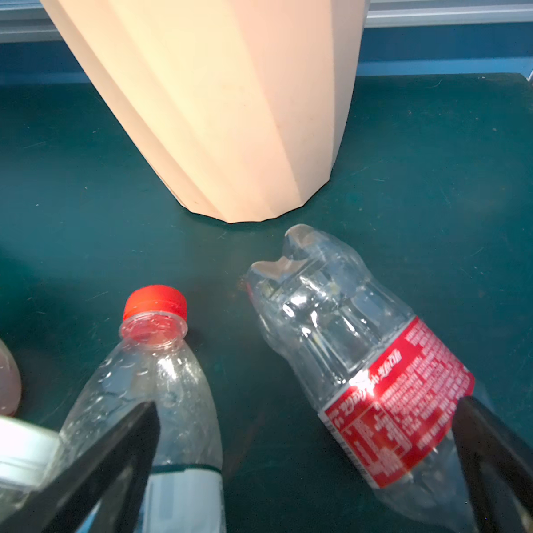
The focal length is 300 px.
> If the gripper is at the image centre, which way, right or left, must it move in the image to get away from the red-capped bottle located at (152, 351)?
right
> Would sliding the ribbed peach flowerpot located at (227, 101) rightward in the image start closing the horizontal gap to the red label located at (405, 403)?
yes
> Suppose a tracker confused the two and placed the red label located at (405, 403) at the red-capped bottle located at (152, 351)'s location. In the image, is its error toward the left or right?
left
